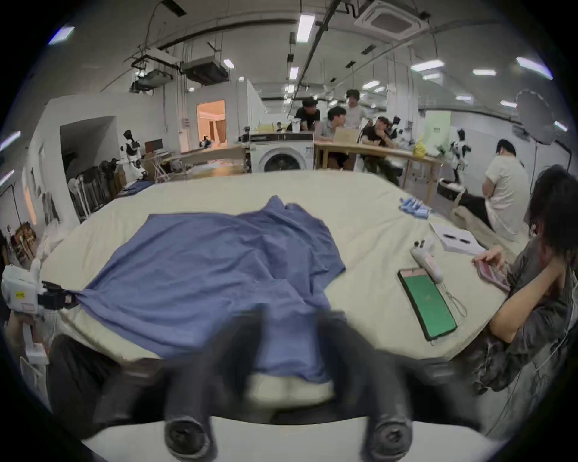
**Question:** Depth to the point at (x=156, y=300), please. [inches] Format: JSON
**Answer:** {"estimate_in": 9.5}

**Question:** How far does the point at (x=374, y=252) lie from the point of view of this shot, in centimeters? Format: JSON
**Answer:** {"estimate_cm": 36.6}

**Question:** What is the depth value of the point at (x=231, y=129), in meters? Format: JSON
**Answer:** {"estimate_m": 5.294}

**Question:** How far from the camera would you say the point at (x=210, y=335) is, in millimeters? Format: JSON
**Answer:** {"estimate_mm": 206}

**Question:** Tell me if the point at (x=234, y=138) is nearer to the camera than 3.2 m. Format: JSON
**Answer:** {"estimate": false}

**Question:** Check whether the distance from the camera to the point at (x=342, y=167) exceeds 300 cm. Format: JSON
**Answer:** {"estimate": false}

